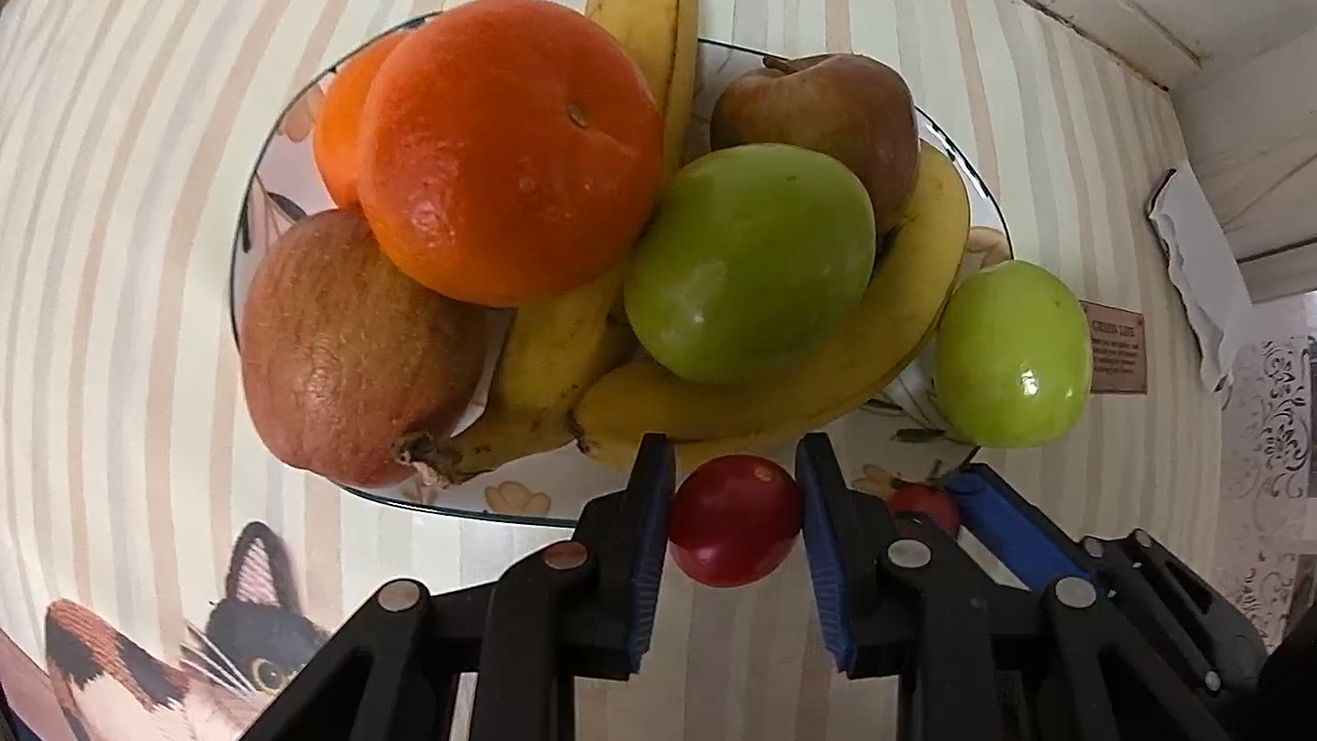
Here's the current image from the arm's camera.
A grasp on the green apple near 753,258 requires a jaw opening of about 5 cm.
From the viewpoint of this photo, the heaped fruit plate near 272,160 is 13 cm away.
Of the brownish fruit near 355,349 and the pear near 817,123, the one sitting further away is the pear.
